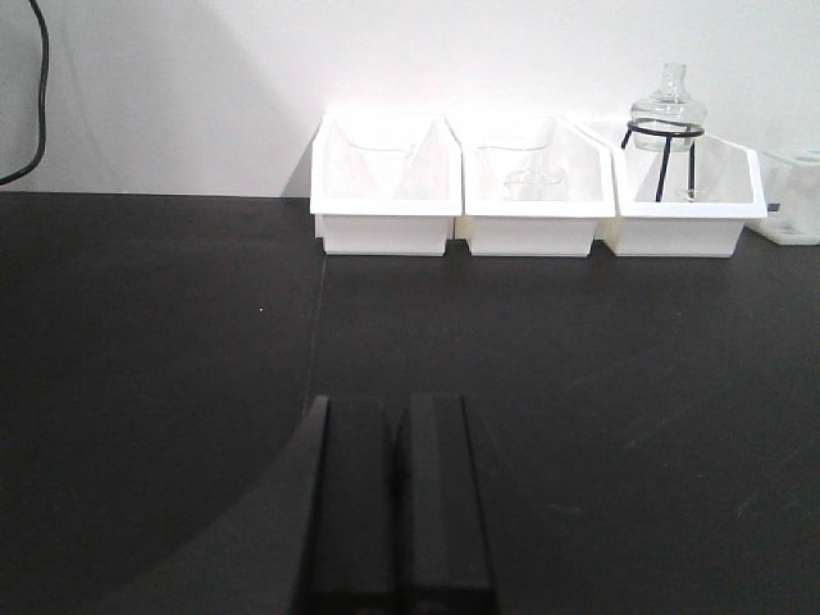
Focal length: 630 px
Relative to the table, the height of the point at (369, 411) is 19.3 centimetres.
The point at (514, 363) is 0.0 centimetres above the table.
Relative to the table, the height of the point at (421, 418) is 19.5 centimetres.
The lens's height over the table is 25.8 centimetres.
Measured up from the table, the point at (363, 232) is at 2.6 centimetres.
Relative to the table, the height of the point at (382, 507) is 19.5 centimetres.
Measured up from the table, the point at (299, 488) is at 19.6 centimetres.
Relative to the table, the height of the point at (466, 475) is 19.6 centimetres.
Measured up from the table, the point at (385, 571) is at 19.6 centimetres.
